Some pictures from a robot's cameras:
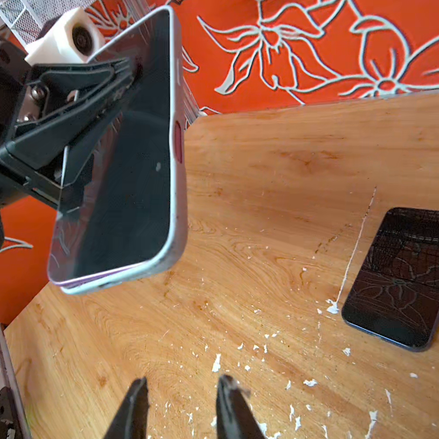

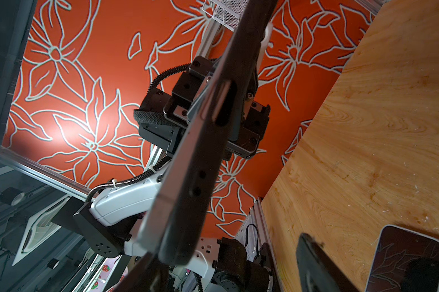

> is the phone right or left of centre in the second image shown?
right
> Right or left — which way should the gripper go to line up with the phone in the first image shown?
right
